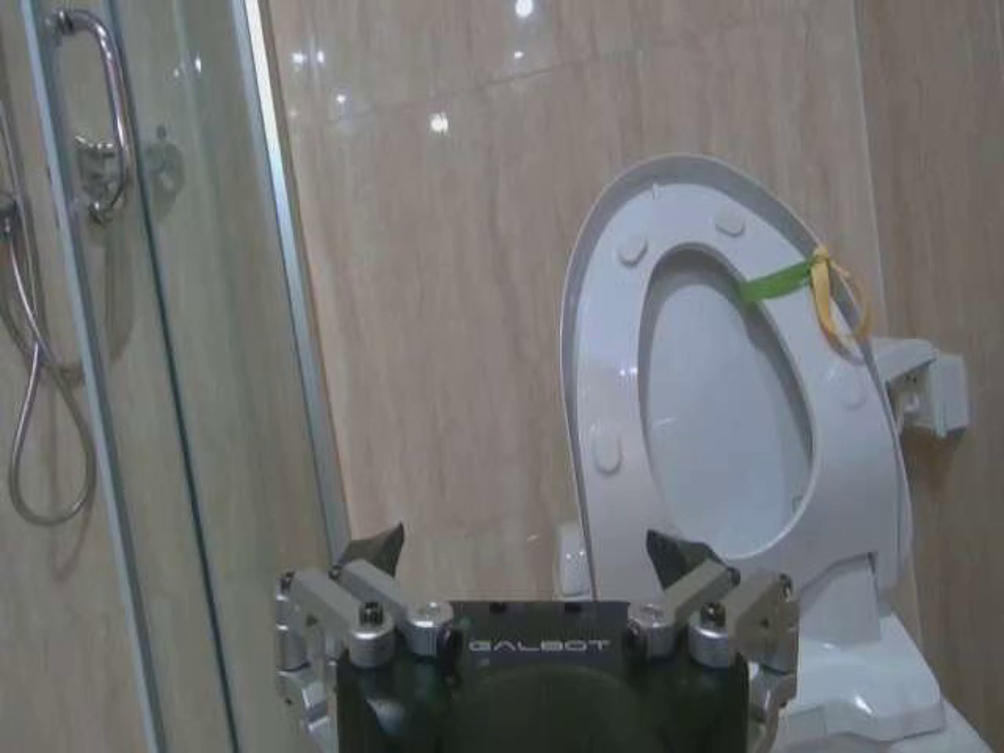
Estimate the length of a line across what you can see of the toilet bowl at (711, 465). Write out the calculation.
Real size ≈ 38.4 cm
Endpoints: (577, 489), (895, 434)
Size in pixels = sqrt((895 - 577)^2 + (489 - 434)^2) = 323 px
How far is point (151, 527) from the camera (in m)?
0.569
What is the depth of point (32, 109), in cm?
96.0
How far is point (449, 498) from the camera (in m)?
0.971
